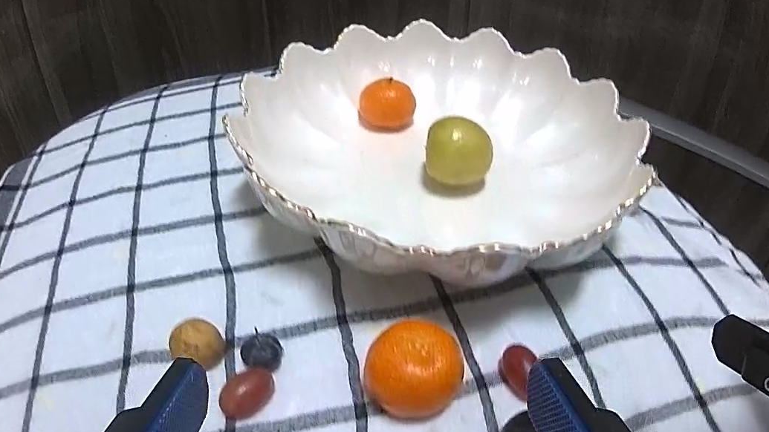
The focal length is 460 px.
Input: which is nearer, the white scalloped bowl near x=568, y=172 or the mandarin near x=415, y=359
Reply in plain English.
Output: Looking at the white scalloped bowl near x=568, y=172 and the mandarin near x=415, y=359, what sits nearer the lens is the mandarin.
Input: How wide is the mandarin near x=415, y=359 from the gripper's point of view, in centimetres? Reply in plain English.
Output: The mandarin near x=415, y=359 measures 4.4 centimetres across.
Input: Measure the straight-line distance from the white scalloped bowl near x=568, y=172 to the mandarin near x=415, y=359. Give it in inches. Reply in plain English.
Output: The white scalloped bowl near x=568, y=172 and the mandarin near x=415, y=359 are 8.1 inches apart.
